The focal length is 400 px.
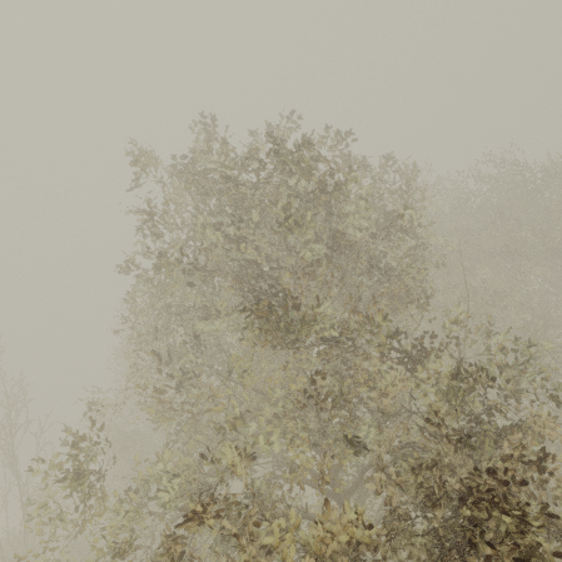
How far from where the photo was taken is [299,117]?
860 cm

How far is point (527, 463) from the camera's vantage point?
17.2 ft

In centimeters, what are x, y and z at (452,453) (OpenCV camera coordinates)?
(287, 284, 651)

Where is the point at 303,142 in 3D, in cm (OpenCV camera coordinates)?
(36, -208, 584)

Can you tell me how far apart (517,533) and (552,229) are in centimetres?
1569

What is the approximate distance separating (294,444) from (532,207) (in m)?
17.4

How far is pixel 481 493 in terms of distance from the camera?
436cm

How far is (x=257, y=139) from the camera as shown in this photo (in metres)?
8.54

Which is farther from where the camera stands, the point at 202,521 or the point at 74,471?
the point at 74,471

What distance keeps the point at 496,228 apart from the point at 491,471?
1521cm

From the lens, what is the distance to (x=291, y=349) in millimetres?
5788

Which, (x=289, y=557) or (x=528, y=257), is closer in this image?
(x=289, y=557)

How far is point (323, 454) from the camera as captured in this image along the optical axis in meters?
5.35

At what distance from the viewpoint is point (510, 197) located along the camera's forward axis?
57.1ft

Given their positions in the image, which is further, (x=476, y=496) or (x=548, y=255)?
(x=548, y=255)

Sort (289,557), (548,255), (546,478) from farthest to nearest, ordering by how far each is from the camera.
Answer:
(548,255)
(546,478)
(289,557)

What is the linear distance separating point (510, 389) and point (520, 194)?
43.6 ft

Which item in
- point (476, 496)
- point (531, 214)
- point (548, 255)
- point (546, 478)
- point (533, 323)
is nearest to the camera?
point (476, 496)

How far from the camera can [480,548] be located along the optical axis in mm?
3843

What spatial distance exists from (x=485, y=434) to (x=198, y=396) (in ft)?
15.9

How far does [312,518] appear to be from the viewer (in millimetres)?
8906

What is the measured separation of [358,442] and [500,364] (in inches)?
129

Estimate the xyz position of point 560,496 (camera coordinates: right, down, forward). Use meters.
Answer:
(3.96, 3.03, 5.41)
